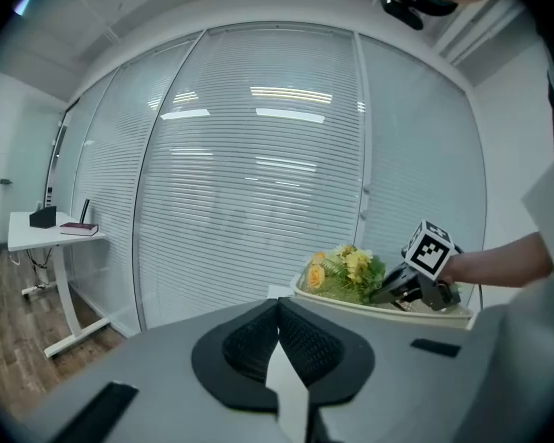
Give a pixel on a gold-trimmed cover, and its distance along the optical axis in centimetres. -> This image doesn't seem to have a gold-trimmed cover in it.
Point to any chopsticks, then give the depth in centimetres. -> I can't tell, because I don't see any chopsticks.
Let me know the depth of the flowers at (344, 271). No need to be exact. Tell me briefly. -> The range from the camera to the flowers at (344, 271) is 28 centimeters.
